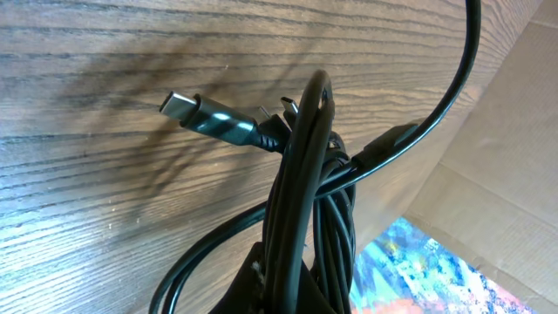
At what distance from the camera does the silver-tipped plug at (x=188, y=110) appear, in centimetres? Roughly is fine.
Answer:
~10 cm.
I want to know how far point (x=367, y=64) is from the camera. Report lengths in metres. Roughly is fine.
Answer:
~0.22 m.
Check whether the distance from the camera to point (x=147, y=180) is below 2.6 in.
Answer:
No.
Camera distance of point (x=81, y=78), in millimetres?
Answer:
~92 mm.
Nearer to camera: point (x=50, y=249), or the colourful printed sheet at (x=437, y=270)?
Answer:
Point (x=50, y=249).
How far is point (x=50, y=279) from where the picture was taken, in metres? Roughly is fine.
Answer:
~0.12 m.
